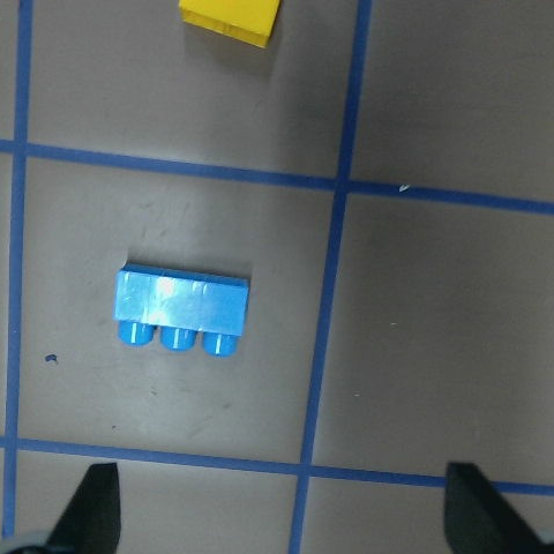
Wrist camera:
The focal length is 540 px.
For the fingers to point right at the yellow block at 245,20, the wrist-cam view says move up.
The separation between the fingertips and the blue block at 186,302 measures 9 inches.
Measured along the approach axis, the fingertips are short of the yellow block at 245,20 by 9 inches.
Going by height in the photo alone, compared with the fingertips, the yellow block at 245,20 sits higher.
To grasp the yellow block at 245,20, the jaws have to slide left.
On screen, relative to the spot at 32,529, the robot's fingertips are higher.
